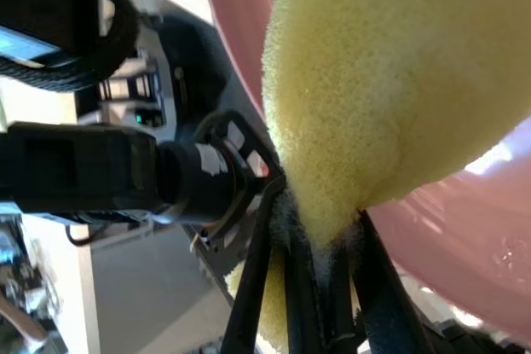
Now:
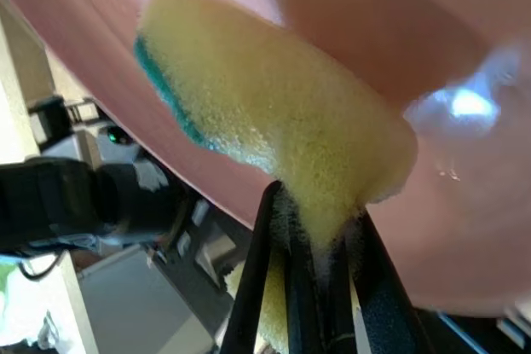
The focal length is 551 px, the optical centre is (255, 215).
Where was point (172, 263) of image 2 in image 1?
[215, 250]
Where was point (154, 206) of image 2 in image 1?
[212, 192]
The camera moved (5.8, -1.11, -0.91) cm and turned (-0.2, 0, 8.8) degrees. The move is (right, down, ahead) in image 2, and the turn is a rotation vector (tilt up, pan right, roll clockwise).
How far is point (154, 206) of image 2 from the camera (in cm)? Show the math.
Match in image 1: (212, 192)
Lens distortion: small
With the camera's turn undone = (212, 192) rotated by (0.2, 0, -8.8) degrees = (209, 197)
Disparity in x = 209 - 154 = 55 px
Pixels from centre = 209 - 255 = -46 px
Depth = (focal length * move right - pixels from centre * move ahead) / disparity = (551 * 5.8 - (-46) * (-0.91)) / 55 = (3195.8 - 41.86) / 55 = 3153.94 / 55 = 57.3 cm
